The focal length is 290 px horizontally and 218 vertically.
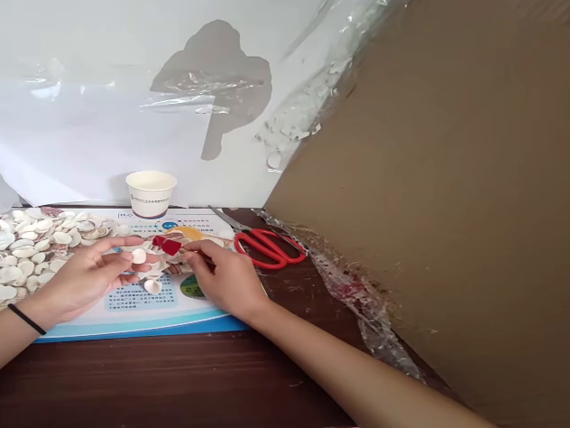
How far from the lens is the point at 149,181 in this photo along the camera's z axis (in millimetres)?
380

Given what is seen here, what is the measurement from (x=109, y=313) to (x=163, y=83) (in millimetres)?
353

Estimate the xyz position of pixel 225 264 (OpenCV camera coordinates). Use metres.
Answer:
(-0.055, 0.068, 0.290)

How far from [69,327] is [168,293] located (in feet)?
0.384

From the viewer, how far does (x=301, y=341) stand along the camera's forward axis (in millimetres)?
264

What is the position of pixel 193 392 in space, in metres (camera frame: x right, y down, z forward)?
(-0.070, 0.205, 0.219)

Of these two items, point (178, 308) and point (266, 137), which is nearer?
point (178, 308)

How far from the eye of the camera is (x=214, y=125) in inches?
15.65

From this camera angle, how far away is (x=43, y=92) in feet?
0.921

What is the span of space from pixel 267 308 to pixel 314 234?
21.0 cm

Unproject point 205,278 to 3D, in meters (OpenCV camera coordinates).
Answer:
(-0.075, 0.088, 0.286)

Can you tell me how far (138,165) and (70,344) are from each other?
0.321 meters

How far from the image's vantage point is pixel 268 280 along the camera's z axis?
382 millimetres

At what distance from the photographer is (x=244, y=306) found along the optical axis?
27.8cm

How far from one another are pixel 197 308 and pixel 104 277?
114mm

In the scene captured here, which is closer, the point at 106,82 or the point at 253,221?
the point at 106,82

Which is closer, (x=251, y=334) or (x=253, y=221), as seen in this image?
(x=251, y=334)

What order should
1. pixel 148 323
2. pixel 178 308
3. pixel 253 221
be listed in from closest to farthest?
pixel 148 323
pixel 178 308
pixel 253 221

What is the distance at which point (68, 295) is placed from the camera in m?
0.197

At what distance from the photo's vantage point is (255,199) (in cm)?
53.0

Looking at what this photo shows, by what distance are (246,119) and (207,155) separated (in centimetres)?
7.7

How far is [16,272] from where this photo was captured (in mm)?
236

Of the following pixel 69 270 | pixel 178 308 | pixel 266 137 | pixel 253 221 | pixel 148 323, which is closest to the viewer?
pixel 69 270
